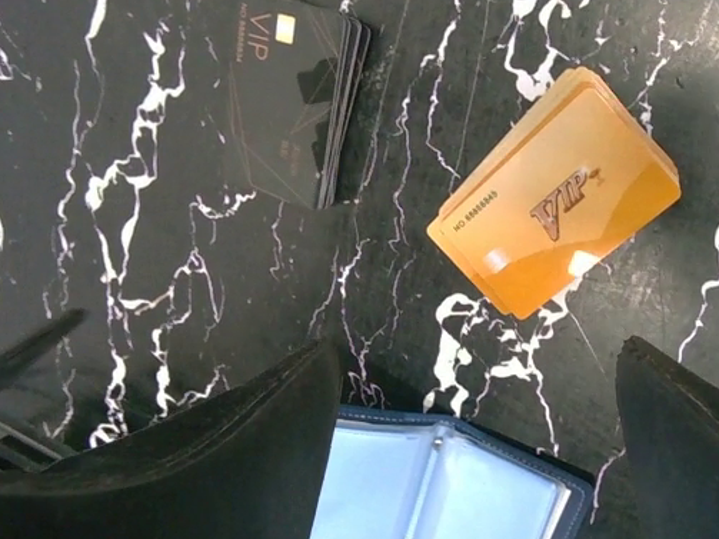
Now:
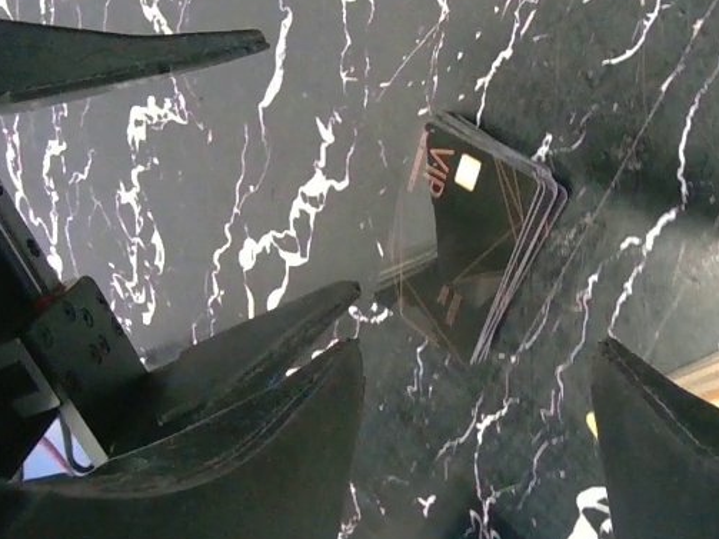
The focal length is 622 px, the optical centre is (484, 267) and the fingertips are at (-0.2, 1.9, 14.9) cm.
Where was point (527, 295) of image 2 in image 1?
[356, 137]
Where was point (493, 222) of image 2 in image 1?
[314, 67]
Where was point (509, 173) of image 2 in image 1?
[319, 18]
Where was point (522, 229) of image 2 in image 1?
[338, 66]
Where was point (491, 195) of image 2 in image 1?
[307, 42]
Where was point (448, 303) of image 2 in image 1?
[289, 156]
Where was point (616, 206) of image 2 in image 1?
[410, 33]
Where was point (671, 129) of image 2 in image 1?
out of view
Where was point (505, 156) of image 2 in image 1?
[314, 9]
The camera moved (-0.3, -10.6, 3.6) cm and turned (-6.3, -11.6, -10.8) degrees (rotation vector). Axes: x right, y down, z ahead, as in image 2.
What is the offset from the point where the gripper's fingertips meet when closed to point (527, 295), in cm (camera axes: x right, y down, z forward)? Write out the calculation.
In image 1: (356, 137)
Lens distortion: small
Without the rotation = (356, 137) rotated by (6.3, 11.6, 10.8) degrees = (514, 56)
Parallax in y = 56 − 295 = -239 px
Pixels from centre = 56 − 267 = -211 px
Depth = (focal length × move down − pixels from centre × move ahead) ÷ parallax = (622 × (-10.6) − (-211) × 3.6) ÷ (-239) = (-6593.2 − (-759.6)) ÷ (-239) = -5833.6 ÷ (-239) = 24.4 cm
Right of the camera = (x − centre x) × depth ÷ focal length = (527 − 484) × 24.4 ÷ 622 = 1.7 cm
Down from the camera = (y − centre y) × depth ÷ focal length = (295 − 267) × 24.4 ÷ 622 = 1.1 cm
Offset = (right, down, depth) − fingertips = (1.7, 1.1, 24.4) − (-0.2, 1.9, 14.9) = (1.9, -0.8, 9.5) cm
Would closing now pinch that exact spot? no
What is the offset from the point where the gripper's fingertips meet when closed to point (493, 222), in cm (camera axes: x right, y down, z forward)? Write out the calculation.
In image 1: (314, 67)
Lens distortion: small
Without the rotation = (314, 67) rotated by (6.3, 11.6, 10.8) degrees = (486, -22)
Parallax in y = -22 − 222 = -244 px
Pixels from centre = -22 − 267 = -289 px
Depth = (focal length × move down − pixels from centre × move ahead) ÷ parallax = (622 × (-10.6) − (-289) × 3.6) ÷ (-244) = (-6593.2 − (-1040.4)) ÷ (-244) = -5552.8 ÷ (-244) = 22.8 cm
Right of the camera = (x − centre x) × depth ÷ focal length = (493 − 484) × 22.8 ÷ 622 = 0.3 cm
Down from the camera = (y − centre y) × depth ÷ focal length = (222 − 267) × 22.8 ÷ 622 = -1.6 cm
Offset = (right, down, depth) − fingertips = (0.3, -1.6, 22.8) − (-0.2, 1.9, 14.9) = (0.5, -3.5, 7.9) cm
Would closing now pinch that exact spot? no
